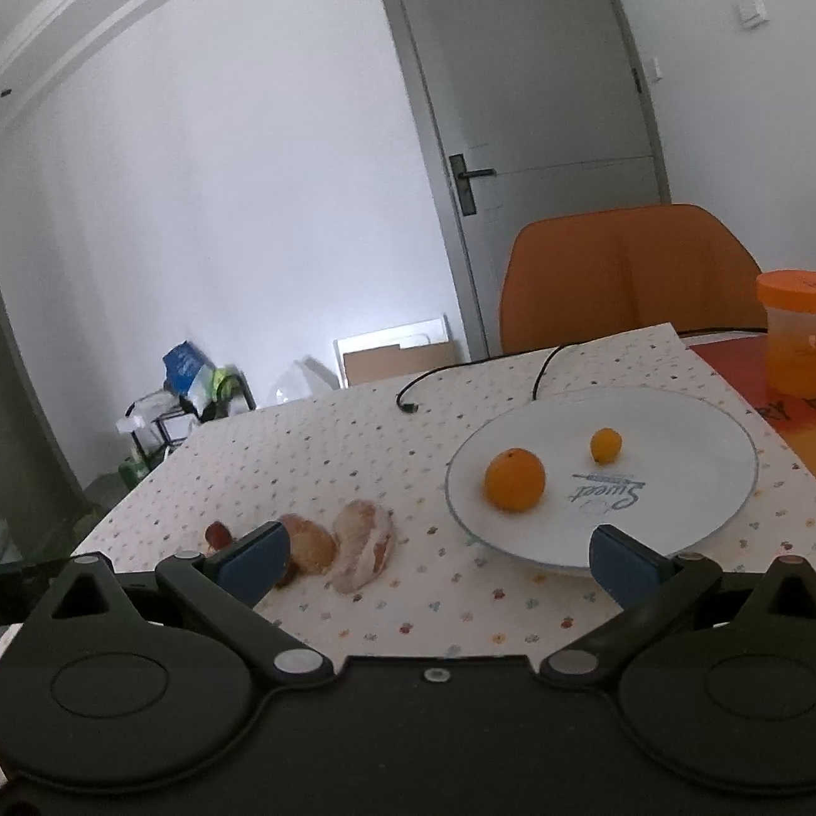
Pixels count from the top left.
Q1. A person faces the camera. To push the orange-lidded cup toward the small orange at pixel column 516, row 474, which way should they slide it, their right or left?
A1. Right

Q2. If you numbered the orange-lidded cup and the small orange at pixel column 516, row 474 from right to left, which would get number 1: the orange-lidded cup or the small orange at pixel column 516, row 474?
A2. The orange-lidded cup

Q3. Cropping slivers off the image's lower edge, which object is lost sooner, the orange-lidded cup or the small orange at pixel column 516, row 474?
A3. The small orange

Q4. To hold on to the white plate at pixel column 683, row 474 for as long as possible while panning, which way should the camera go, left or right?
A4. Right

Q5. With y measured upward from the image's bottom edge, is the y of the orange-lidded cup less than the y of the small orange at pixel column 516, row 474?
A5. No

